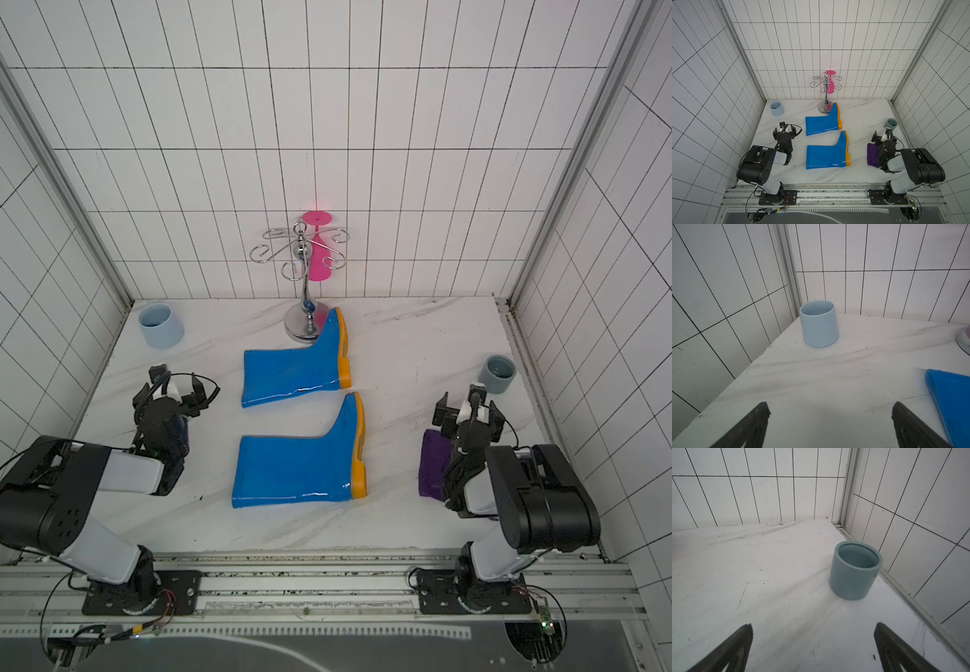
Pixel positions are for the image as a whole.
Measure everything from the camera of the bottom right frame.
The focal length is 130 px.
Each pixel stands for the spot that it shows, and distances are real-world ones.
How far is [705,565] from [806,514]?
1.148 feet

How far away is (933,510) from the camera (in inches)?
9.97

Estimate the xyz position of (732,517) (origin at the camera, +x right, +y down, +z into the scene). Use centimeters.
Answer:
(-30.1, -13.5, 40.5)

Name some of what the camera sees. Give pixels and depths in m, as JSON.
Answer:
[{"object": "teal cup", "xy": [855, 572], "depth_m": 0.188}]

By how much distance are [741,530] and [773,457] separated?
228mm

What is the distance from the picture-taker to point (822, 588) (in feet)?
0.81

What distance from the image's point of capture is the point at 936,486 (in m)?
0.24

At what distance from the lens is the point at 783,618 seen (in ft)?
0.63

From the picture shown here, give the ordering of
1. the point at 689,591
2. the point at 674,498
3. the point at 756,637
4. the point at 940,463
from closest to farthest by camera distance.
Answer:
the point at 756,637 → the point at 689,591 → the point at 940,463 → the point at 674,498

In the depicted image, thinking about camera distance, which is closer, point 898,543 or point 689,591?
point 689,591

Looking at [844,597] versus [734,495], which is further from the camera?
[734,495]

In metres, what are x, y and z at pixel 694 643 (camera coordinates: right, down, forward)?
(-0.164, 0.102, 0.152)

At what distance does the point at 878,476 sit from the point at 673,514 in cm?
61.3

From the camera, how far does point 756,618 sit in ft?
0.61

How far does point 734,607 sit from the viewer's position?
194 mm

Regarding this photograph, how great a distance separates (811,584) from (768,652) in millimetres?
124

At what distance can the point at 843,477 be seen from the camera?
46.0 centimetres

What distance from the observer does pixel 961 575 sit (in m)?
0.23
